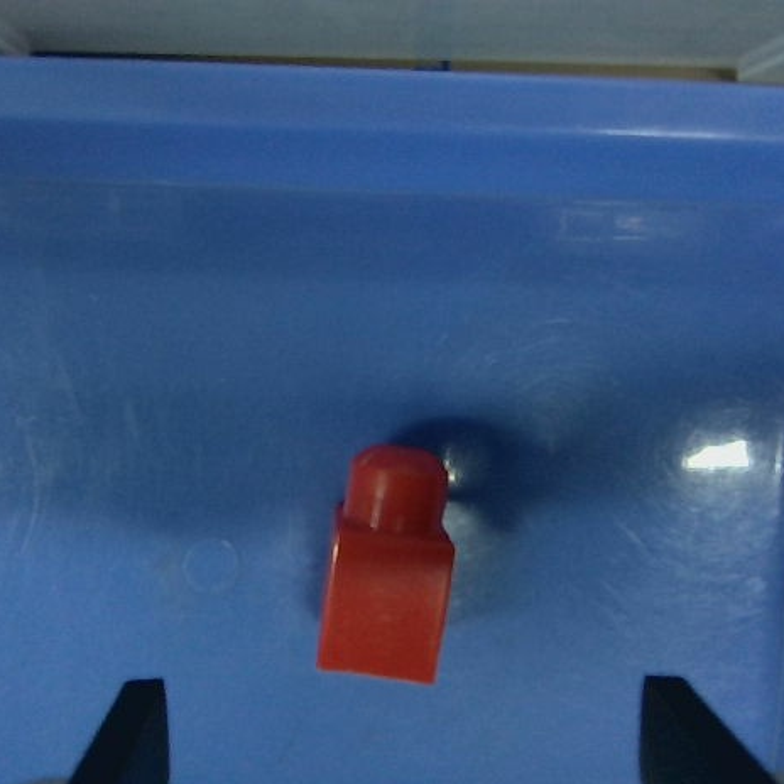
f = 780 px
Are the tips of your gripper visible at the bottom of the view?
Yes, two dark gripper tips are visible near the bottom corners.
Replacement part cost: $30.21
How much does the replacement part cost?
The replacement part costs $30.21.
Give the two-axis move, ignoring depth, that centers the gripper on the block at (386, 573).
0.3 cm left and 1.5 cm up should do it.
Teleop check — nudging the hand 6.7 cm forward, would it still be short of the block at (386, 573)?
nope
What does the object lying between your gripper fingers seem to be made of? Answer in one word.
Plastic
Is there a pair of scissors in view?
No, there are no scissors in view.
